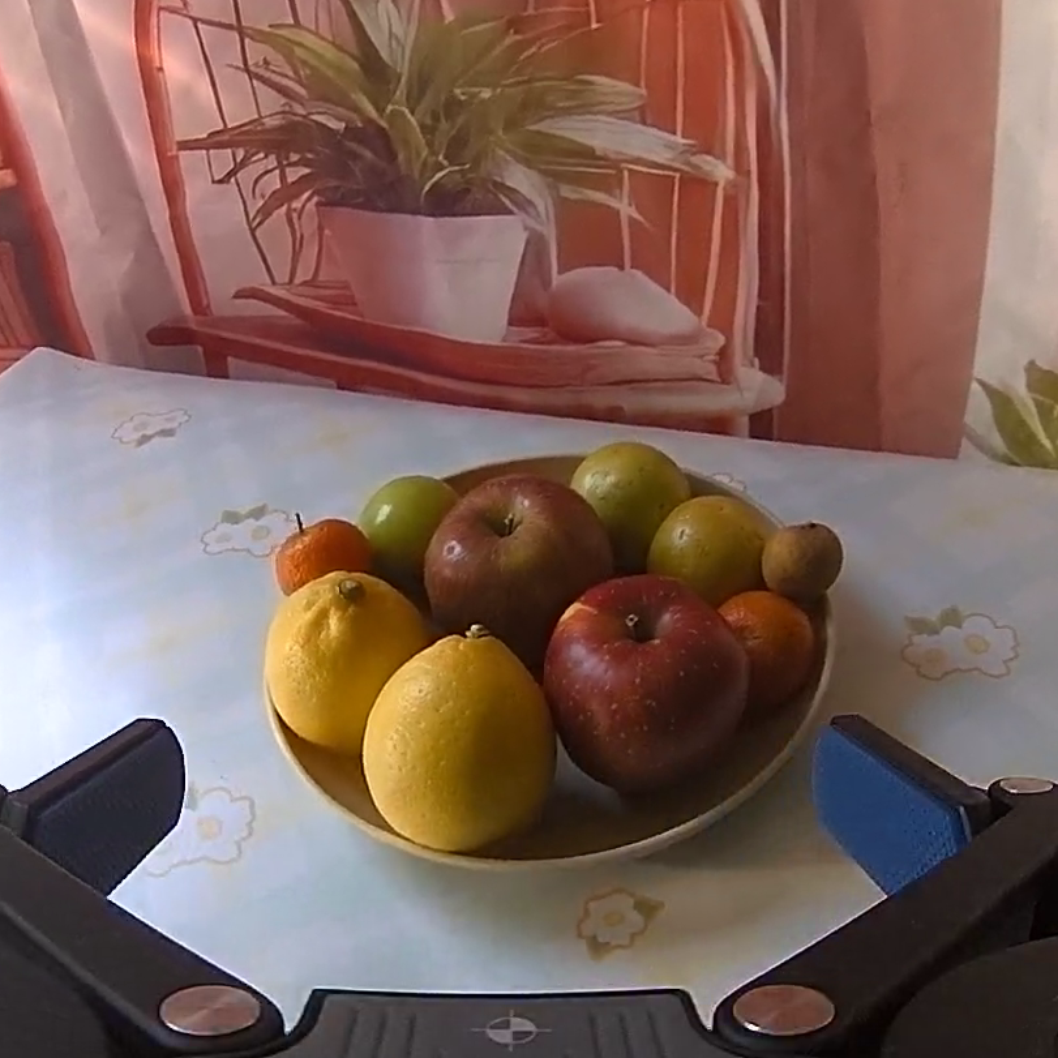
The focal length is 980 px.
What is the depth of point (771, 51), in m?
0.429
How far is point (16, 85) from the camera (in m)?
0.603
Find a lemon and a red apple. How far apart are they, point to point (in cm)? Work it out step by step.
Lemon: pixel (345, 630), depth ≈ 28.7 cm
Red apple: pixel (642, 665), depth ≈ 26.5 cm
Difference in the image plane ≈ 8.6 cm
Depth difference = 28.7 - 26.5 = 2.2 cm
Distance = √(difference in the image plane² + depth difference²) = √(8.6² + 2.2²) = 8.9 cm
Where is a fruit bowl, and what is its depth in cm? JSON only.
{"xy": [583, 825], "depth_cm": 27.7}
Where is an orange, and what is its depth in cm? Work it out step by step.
Position in the image: (779, 642)
Edge pixels: (756, 590), (790, 695)
Apparent size = √((790 - 756)² + (695 - 590)²) = 110 px
Actual size ≈ 3.6 cm
Distance = focal length · actual size / apparent size = 980 · 3.6 / 110 = 32.1 cm
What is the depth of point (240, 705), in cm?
35.4
